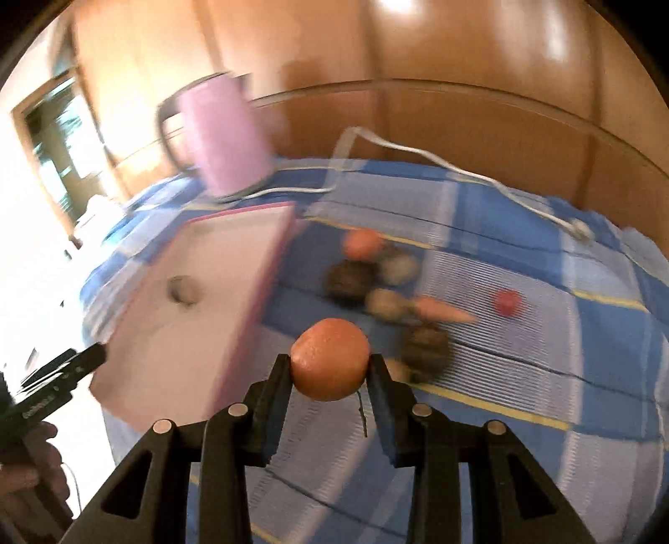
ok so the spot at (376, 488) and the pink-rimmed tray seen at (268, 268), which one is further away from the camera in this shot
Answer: The pink-rimmed tray seen at (268, 268)
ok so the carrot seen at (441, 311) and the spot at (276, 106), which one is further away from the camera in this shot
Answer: The spot at (276, 106)
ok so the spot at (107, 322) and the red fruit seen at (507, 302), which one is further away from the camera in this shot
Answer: The spot at (107, 322)
